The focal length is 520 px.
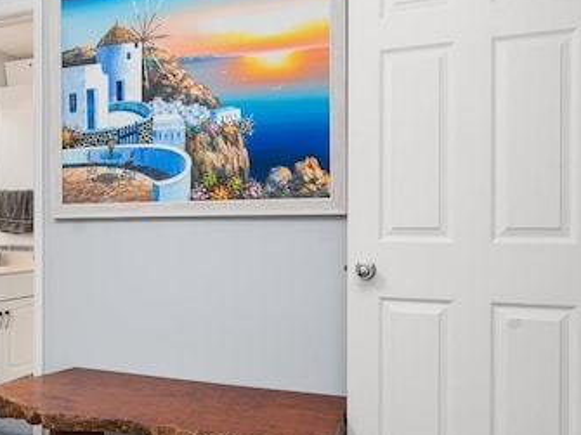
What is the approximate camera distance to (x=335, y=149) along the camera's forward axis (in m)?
1.89

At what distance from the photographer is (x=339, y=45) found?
6.22 ft

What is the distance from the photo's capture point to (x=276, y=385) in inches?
77.7

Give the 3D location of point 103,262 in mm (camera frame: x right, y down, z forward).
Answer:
(-829, 206, 2297)

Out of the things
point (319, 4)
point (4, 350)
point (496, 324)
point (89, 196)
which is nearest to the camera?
point (496, 324)

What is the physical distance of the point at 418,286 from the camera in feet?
5.52

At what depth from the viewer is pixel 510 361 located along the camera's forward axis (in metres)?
1.58

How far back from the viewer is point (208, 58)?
211 centimetres

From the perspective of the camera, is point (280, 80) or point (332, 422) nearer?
point (332, 422)

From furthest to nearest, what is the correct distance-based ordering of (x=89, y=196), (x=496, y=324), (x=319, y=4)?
(x=89, y=196)
(x=319, y=4)
(x=496, y=324)

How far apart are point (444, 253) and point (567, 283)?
0.37 m

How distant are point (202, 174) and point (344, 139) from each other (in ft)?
1.97

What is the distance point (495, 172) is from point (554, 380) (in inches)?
26.1

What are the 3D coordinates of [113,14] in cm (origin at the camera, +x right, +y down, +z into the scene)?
(-75, -85, 230)

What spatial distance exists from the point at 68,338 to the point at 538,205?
201 cm

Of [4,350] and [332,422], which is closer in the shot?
[332,422]

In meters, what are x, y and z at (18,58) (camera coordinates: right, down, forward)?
(-2.18, -1.26, 4.30)

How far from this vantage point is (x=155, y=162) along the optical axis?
2.18m

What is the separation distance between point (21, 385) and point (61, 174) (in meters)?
0.93

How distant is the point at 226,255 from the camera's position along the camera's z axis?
209cm

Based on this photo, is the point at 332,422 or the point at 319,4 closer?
the point at 332,422

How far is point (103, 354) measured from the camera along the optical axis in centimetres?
226

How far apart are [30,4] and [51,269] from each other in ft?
4.04
